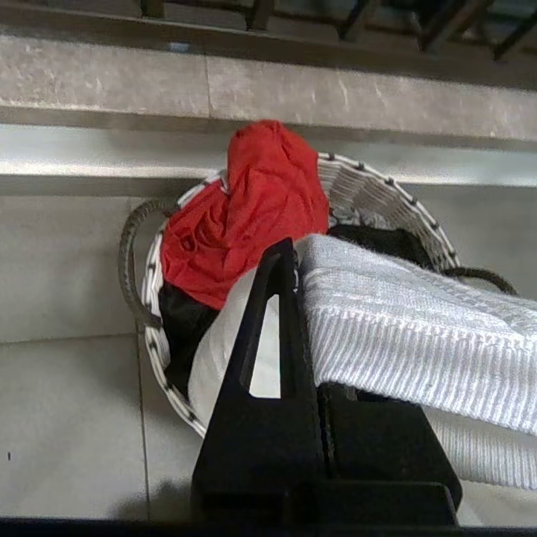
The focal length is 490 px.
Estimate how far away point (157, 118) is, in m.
0.61
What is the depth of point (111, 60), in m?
0.60
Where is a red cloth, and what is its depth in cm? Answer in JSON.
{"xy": [221, 232], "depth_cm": 50.6}
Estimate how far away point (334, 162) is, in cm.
59.3
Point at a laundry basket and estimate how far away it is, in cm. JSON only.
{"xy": [371, 202], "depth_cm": 64.0}
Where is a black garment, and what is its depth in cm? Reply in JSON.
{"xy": [394, 243], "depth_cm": 60.8}
